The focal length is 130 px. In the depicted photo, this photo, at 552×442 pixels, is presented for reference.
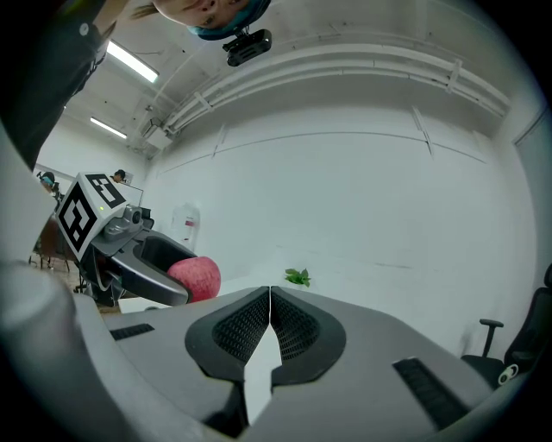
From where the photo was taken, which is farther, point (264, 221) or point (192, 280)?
point (264, 221)

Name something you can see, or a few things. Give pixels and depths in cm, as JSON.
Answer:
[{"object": "apple", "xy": [197, 279], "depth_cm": 13.6}]

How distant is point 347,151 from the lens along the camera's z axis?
0.929 metres

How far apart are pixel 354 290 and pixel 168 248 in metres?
1.002

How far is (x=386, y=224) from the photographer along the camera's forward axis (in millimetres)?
733

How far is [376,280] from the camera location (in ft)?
2.282

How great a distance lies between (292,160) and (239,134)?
37.23 inches

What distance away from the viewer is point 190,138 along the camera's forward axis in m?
2.143

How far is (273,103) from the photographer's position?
1395mm

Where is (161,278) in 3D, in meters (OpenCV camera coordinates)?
(-0.123, 0.063, 0.107)

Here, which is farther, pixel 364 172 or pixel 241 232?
pixel 241 232

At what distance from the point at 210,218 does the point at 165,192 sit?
1.716 metres

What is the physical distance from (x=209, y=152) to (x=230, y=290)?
187.7cm

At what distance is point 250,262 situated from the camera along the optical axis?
3.558 feet

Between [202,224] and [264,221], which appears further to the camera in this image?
[202,224]

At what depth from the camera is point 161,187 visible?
2231mm

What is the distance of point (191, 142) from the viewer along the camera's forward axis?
2057mm

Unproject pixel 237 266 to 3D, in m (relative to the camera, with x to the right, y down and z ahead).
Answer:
(-0.345, 0.420, 1.128)
